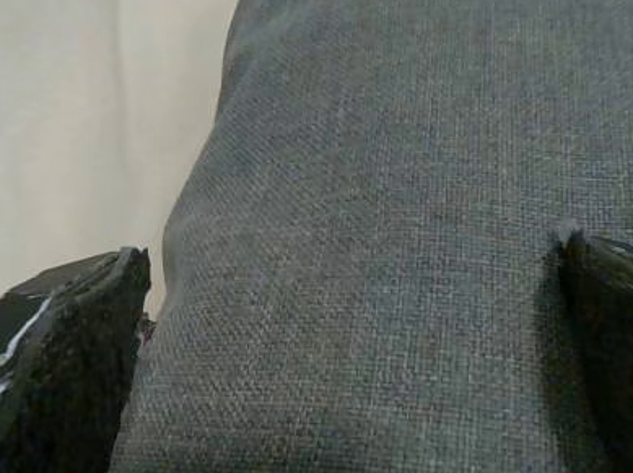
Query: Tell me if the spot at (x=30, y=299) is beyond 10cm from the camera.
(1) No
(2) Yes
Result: 1
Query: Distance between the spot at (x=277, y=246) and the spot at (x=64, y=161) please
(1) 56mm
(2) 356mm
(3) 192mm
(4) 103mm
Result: 3
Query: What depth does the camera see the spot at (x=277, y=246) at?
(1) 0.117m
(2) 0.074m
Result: 1
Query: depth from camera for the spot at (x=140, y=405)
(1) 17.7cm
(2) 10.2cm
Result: 2
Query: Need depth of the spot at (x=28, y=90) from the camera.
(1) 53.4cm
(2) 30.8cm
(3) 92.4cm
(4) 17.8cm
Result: 2
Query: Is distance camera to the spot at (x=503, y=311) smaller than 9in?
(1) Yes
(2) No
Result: 1
